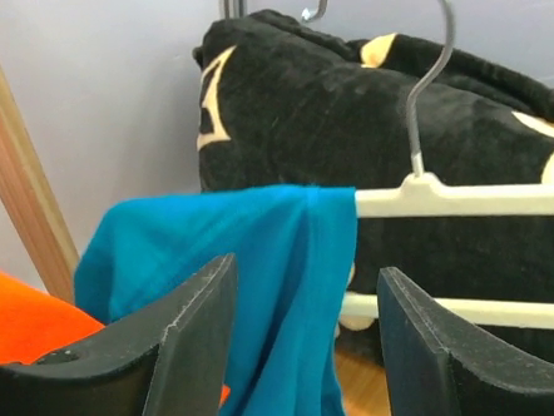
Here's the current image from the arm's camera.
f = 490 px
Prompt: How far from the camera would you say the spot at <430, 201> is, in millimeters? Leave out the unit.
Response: 184

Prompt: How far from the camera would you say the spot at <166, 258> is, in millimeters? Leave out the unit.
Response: 230

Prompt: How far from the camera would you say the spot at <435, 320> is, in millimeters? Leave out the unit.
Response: 96

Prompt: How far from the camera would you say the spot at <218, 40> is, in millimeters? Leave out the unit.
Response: 573

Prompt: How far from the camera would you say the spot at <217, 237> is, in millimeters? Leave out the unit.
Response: 211

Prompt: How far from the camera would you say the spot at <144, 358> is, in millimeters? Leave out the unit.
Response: 75

